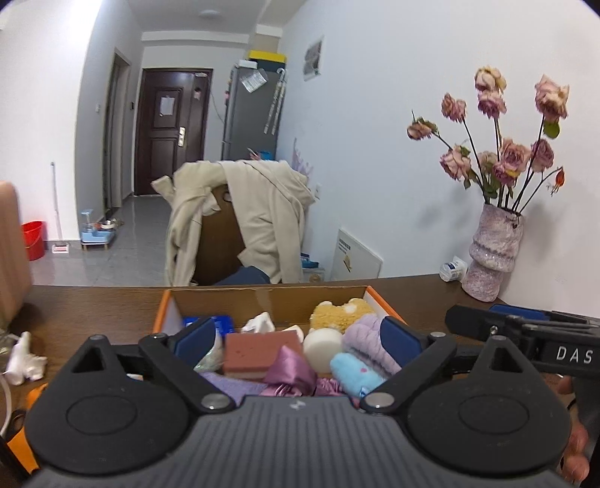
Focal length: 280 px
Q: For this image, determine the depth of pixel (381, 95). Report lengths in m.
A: Around 1.122 m.
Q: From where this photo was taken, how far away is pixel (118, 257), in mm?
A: Around 2080 mm.
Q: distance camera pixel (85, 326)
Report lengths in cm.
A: Around 34.3 cm.
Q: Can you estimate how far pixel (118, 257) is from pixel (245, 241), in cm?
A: Around 174.6 cm.
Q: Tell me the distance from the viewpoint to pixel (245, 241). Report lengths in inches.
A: Around 39.9 in.
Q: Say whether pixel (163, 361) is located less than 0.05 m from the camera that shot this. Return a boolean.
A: False
